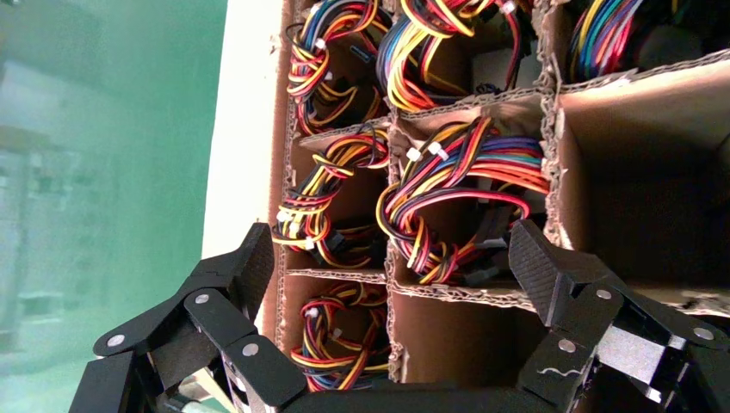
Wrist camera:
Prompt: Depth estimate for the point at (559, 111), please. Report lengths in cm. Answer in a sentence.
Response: The camera is separated from the point at (559, 111) by 16 cm.

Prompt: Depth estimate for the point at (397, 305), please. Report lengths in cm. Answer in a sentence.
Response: The camera is separated from the point at (397, 305) by 20 cm.

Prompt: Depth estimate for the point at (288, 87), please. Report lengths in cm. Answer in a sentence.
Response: The camera is separated from the point at (288, 87) by 24 cm.

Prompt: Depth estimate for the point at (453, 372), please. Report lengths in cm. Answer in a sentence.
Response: The camera is separated from the point at (453, 372) by 24 cm.

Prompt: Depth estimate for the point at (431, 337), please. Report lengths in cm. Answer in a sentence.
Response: The camera is separated from the point at (431, 337) by 22 cm.

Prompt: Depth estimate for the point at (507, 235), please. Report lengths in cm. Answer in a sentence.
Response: The camera is separated from the point at (507, 235) by 17 cm.

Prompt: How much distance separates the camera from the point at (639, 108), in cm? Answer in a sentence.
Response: The point at (639, 108) sits 17 cm from the camera.

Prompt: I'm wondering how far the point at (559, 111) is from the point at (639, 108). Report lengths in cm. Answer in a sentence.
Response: From the point at (639, 108) to the point at (559, 111) it is 5 cm.

